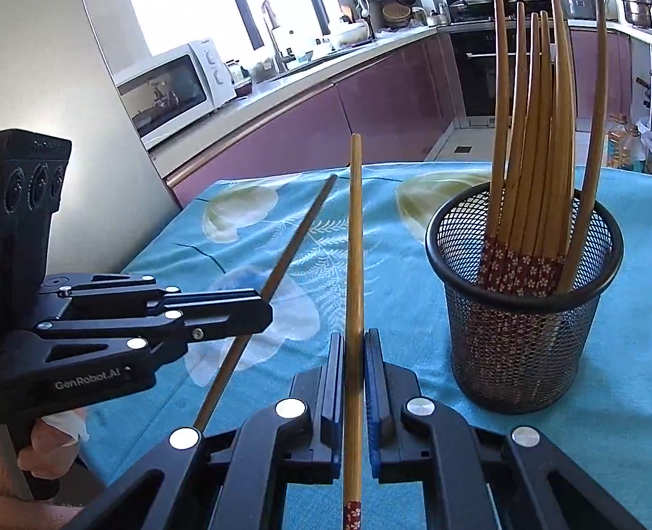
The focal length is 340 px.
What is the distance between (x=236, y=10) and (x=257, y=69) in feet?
1.58

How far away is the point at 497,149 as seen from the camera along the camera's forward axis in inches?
5.58

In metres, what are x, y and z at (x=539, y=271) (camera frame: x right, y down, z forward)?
(0.101, 0.003, 0.140)

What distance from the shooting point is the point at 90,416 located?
25.7cm

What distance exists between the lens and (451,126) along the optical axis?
7.214 ft

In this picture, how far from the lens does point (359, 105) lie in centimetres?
123.0

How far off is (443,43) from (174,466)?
2516 millimetres

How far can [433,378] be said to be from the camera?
0.636 ft

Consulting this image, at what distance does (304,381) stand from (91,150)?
57.2 centimetres

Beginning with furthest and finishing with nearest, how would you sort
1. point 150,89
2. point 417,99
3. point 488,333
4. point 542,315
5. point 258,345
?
point 417,99
point 150,89
point 258,345
point 488,333
point 542,315

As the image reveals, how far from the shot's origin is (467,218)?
0.16 metres

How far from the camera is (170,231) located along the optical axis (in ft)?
1.68

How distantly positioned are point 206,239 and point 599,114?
0.44m

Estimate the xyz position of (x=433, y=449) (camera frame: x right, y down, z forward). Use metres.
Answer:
(0.023, 0.041, 0.065)

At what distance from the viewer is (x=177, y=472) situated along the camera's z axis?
0.06 m

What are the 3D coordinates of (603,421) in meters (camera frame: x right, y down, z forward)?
(0.148, 0.087, 0.124)

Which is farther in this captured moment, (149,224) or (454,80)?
(454,80)

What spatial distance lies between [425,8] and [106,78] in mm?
2633

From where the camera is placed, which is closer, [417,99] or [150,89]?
[150,89]

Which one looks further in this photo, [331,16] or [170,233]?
[331,16]

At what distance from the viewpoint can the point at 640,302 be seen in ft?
0.52

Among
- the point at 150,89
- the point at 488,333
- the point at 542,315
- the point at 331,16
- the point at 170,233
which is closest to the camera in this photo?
the point at 542,315

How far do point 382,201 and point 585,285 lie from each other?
0.894ft
